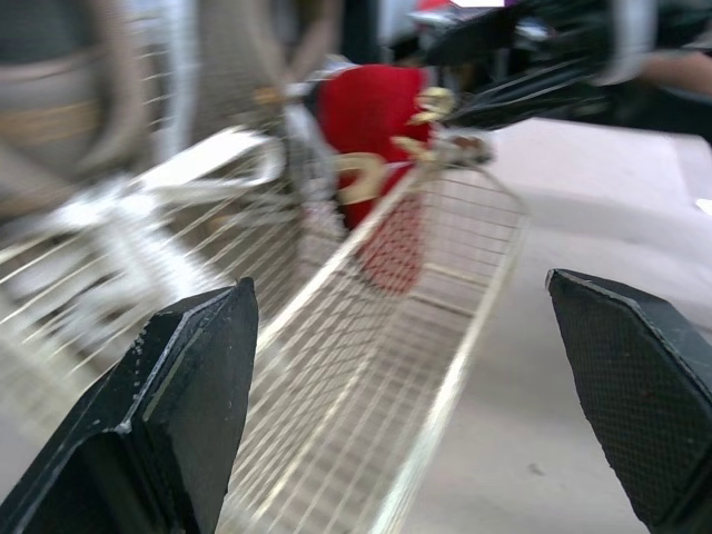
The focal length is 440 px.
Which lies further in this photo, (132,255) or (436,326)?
(436,326)

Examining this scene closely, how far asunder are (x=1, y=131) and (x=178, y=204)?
0.196ft

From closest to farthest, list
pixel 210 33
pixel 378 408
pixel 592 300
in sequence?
pixel 592 300
pixel 210 33
pixel 378 408

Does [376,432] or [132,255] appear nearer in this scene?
[132,255]

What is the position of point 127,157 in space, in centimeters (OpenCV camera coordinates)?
(-8.7, -3.9, 16.3)

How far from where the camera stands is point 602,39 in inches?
8.51

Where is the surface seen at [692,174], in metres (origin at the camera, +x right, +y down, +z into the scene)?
(0.411, -0.109, 0.534)

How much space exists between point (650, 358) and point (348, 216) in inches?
8.25

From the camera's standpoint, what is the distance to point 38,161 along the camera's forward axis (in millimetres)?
138

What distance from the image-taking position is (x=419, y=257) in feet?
1.104

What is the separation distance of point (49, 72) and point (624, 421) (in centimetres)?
17.9

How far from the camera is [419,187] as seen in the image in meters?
0.283

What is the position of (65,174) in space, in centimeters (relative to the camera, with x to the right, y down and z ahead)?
(-9.8, -2.9, 14.4)

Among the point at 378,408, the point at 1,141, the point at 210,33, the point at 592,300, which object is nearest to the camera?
the point at 592,300

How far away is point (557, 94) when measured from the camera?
229mm

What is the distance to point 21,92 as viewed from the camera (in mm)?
133

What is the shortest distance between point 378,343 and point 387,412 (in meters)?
0.059

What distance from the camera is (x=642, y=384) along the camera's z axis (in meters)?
0.068

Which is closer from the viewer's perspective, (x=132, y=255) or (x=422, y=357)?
(x=132, y=255)

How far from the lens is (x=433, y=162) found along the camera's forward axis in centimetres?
25.7

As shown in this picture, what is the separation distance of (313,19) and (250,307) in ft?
0.699

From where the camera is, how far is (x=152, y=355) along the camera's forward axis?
2.52 inches

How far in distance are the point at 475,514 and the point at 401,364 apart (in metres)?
0.106
